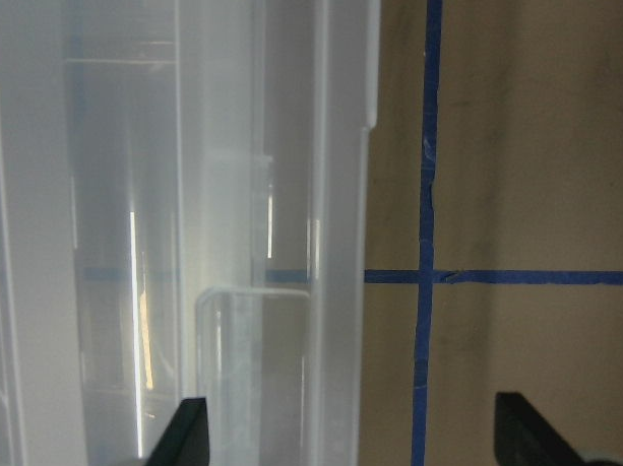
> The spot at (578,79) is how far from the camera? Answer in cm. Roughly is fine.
Maybe 31 cm.
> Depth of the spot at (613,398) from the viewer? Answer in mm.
342 mm from the camera.
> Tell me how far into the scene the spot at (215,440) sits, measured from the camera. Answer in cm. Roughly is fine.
The camera is 32 cm from the spot at (215,440).
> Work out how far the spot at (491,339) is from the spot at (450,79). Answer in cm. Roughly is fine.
About 18 cm apart.
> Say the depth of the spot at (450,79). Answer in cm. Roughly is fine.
I'd say 31 cm.
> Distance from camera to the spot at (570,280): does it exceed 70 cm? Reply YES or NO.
NO
